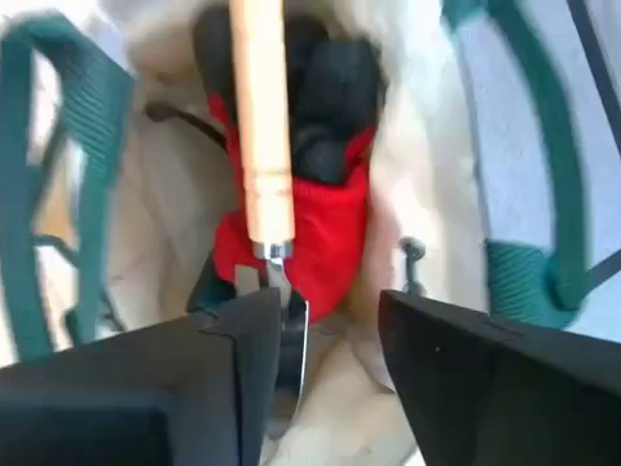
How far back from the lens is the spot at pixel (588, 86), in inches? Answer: 57.8 inches
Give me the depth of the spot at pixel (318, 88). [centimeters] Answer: 14.6 centimeters
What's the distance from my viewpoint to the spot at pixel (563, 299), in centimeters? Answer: 14.3 centimeters
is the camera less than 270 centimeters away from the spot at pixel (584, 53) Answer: yep
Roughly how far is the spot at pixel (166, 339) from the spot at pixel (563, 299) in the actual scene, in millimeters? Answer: 134 millimeters
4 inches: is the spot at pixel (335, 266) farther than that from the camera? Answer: yep
